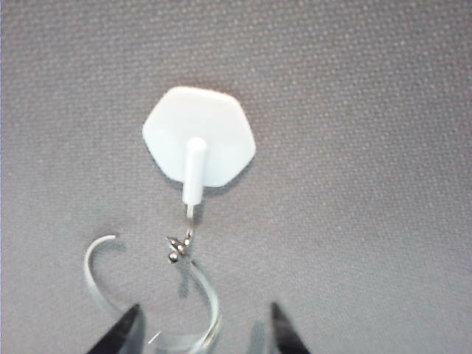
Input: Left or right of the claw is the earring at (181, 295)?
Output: left
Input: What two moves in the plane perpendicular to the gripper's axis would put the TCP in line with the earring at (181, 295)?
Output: left by 1.6 cm, down by 3.1 cm
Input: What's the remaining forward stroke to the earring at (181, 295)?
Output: ~2.8 cm
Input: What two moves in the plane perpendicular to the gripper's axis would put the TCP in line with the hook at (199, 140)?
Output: left by 0.3 cm, up by 4.1 cm
